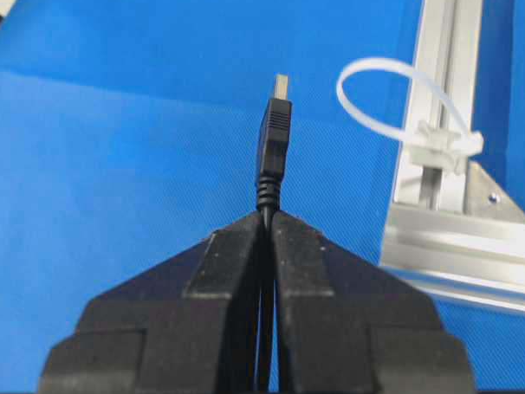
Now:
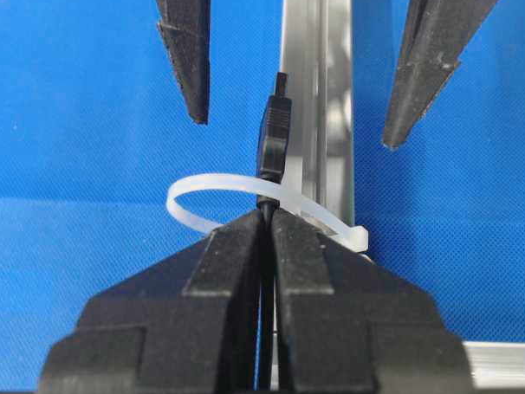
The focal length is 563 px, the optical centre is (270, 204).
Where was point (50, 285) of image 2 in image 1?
[220, 166]
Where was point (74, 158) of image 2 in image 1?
[246, 77]
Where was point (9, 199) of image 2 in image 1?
[192, 101]
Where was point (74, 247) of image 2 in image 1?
[240, 141]
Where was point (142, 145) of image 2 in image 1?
[301, 73]
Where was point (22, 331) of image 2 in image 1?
[196, 196]
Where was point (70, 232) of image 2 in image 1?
[238, 130]
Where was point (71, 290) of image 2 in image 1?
[236, 172]
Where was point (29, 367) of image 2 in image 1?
[198, 222]
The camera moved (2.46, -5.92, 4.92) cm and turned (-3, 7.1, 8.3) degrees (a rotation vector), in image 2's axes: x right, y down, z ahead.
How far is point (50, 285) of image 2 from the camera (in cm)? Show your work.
Same point in image 1: (220, 166)
Lens distortion: small
With the camera's turn undone = (220, 166) rotated by (3, -7.1, -8.3) degrees = (141, 148)
Parallax in y = 148 - 285 = -137 px
Pixels from centre = 148 - 204 = -56 px
Depth = (focal length * move down - pixels from centre * move ahead) / parallax = (563 * (-5.92) - (-56) * 4.92) / (-137) = (-3332.96 - (-275.52)) / (-137) = -3057.44 / (-137) = 22.3 cm
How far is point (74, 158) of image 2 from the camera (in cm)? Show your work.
Same point in image 1: (246, 77)
Lens distortion: small
With the camera's turn undone = (246, 77) rotated by (3, -7.1, -8.3) degrees = (154, 54)
Parallax in y = 54 - 158 = -104 px
Pixels from centre = 54 - 204 = -150 px
Depth = (focal length * move down - pixels from centre * move ahead) / parallax = (563 * (-5.92) - (-150) * 4.92) / (-104) = (-3332.96 - (-738)) / (-104) = -2594.96 / (-104) = 25.0 cm
